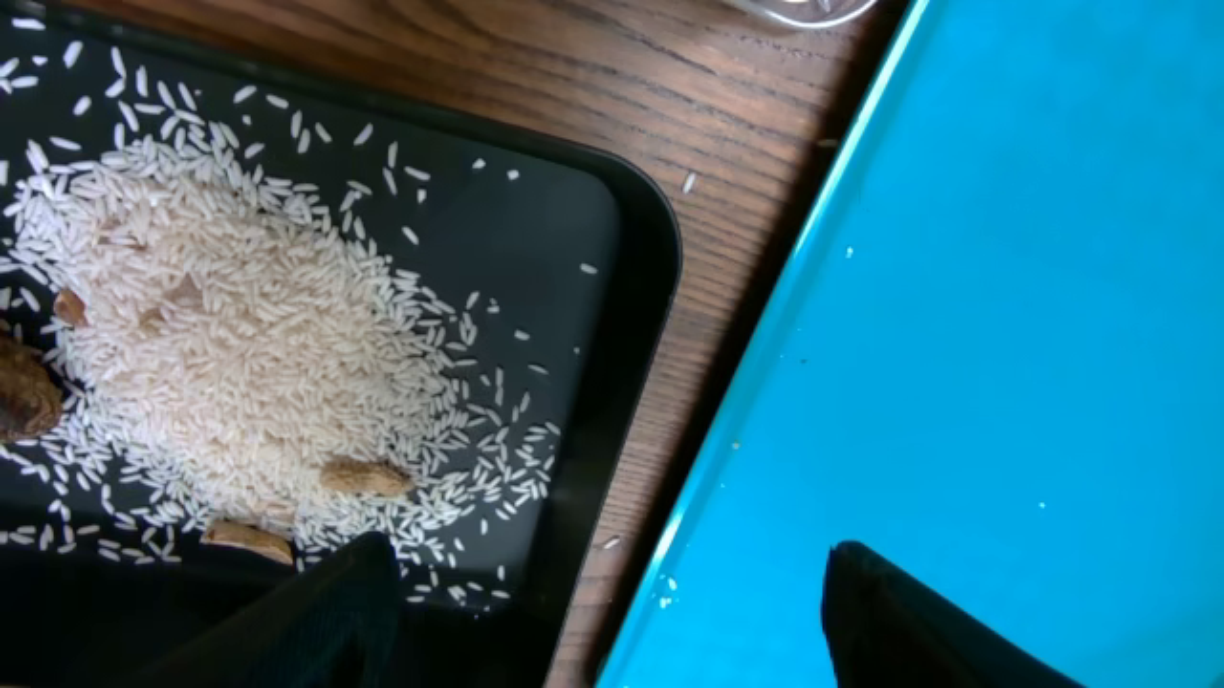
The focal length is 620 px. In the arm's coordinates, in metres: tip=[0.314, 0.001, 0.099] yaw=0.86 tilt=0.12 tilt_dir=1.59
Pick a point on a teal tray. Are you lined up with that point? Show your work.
Teal tray: at (970, 419)
Going straight down, the gripper lands at: (580, 331)
Gap right in the picture ≈ 0.136 m
Gap up in the picture ≈ -0.036 m
Picture right, in the arm's axes = (cos(yaw), sin(yaw)) = (cos(0.86), sin(0.86)) = (0.652, 0.758)
Picture up, in the arm's axes = (-sin(yaw), cos(yaw)) = (-0.758, 0.652)
Move = gap right × picture right + gap up × picture up = 0.136 × (0.652, 0.758) + (-0.036) × (-0.758, 0.652) = (0.116, 0.080) m
Goal = tip + move = (0.314, 0.001) + (0.116, 0.080) = (0.430, 0.081) m
Distance to move = √(0.116² + 0.080²) = 0.141 m
Lined up (within 0.02 m)? 0.141 ≥ 0.02, so no
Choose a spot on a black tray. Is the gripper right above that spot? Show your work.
Black tray: at (100, 614)
Going straight down, the gripper lands at: (580, 331)
Gap right in the picture ≈ -0.161 m
Gap up in the picture ≈ -0.095 m
Picture right, in the arm's axes = (cos(yaw), sin(yaw)) = (cos(0.86), sin(0.86)) = (0.652, 0.758)
Picture up, in the arm's axes = (-sin(yaw), cos(yaw)) = (-0.758, 0.652)
Move = gap right × picture right + gap up × picture up = -0.161 × (0.652, 0.758) + (-0.095) × (-0.758, 0.652) = (-0.033, -0.184) m
Goal = tip + move = (0.314, 0.001) + (-0.033, -0.184) = (0.281, -0.183) m
Distance to move = √((-0.033)² + (-0.184)²) = 0.187 m
Lined up (within 0.02 m)? 0.187 ≥ 0.02, so no
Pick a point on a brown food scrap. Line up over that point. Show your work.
Brown food scrap: at (226, 534)
Going straight down, the gripper lands at: (580, 331)
Gap right in the picture ≈ -0.118 m
Gap up in the picture ≈ -0.068 m
Picture right, in the arm's axes = (cos(yaw), sin(yaw)) = (cos(0.86), sin(0.86)) = (0.652, 0.758)
Picture up, in the arm's axes = (-sin(yaw), cos(yaw)) = (-0.758, 0.652)
Move = gap right × picture right + gap up × picture up = -0.118 × (0.652, 0.758) + (-0.068) × (-0.758, 0.652) = (-0.025, -0.134) m
Goal = tip + move = (0.314, 0.001) + (-0.025, -0.134) = (0.289, -0.133) m
Distance to move = √((-0.025)² + (-0.134)²) = 0.136 m
Lined up before moving (within 0.02 m)? 0.136 ≥ 0.02, so no
